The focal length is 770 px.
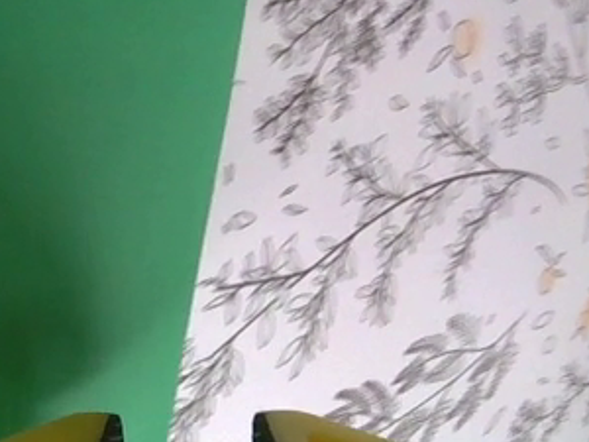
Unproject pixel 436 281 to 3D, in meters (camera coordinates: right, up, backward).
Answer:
(0.034, -0.015, -0.197)

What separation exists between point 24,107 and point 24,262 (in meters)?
0.02

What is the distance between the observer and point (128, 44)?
0.12 meters

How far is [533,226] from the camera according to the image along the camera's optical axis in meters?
0.23

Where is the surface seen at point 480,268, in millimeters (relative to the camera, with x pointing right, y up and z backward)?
(48, -12, -212)

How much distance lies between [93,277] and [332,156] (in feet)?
0.20

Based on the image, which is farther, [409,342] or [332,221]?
[409,342]

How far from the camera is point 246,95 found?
13.7 cm

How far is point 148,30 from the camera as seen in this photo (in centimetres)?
11.8

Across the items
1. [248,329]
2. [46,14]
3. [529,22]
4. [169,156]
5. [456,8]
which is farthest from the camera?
[529,22]

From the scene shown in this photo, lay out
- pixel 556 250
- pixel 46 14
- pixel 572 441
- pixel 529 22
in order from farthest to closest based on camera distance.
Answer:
pixel 572 441 → pixel 556 250 → pixel 529 22 → pixel 46 14

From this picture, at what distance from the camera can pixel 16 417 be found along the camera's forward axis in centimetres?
11.4

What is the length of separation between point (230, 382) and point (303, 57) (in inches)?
2.49

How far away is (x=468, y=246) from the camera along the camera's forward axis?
20.5 cm

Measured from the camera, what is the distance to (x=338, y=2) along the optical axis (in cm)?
15.1

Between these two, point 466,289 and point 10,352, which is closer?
point 10,352

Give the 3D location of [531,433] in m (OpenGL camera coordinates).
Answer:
(0.072, -0.065, -0.255)

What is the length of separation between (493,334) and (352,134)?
0.296 ft

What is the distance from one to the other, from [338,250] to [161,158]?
0.05 metres

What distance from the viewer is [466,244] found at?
0.20 m

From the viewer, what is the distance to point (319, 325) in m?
0.17

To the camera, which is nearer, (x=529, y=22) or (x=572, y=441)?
(x=529, y=22)

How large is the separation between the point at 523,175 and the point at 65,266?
144 mm
